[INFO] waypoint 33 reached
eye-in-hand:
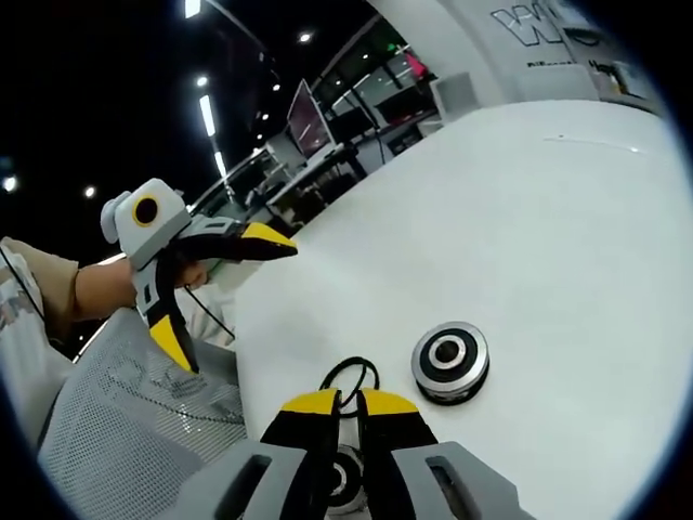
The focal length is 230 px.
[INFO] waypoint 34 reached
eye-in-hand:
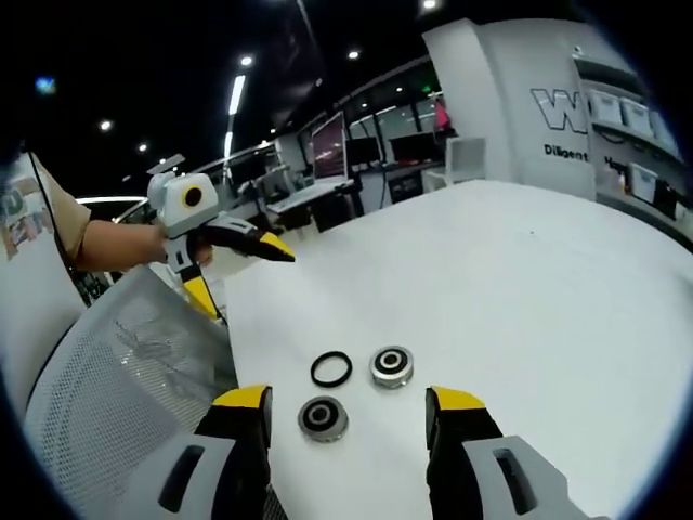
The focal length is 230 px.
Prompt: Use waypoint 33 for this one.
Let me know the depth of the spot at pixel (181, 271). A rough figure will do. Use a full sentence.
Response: The spot at pixel (181, 271) has a depth from the camera of 201 mm.

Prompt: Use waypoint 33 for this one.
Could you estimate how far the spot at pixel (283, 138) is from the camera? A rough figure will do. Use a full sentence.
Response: The distance between the lens and the spot at pixel (283, 138) is 3866 mm.

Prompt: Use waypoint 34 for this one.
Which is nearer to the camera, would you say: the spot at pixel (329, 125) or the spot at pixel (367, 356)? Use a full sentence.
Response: Between the spot at pixel (329, 125) and the spot at pixel (367, 356), the one that comes first in depth is the spot at pixel (367, 356).

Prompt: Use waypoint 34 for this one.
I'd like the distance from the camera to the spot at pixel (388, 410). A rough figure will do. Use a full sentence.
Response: The distance between the lens and the spot at pixel (388, 410) is 174 mm.

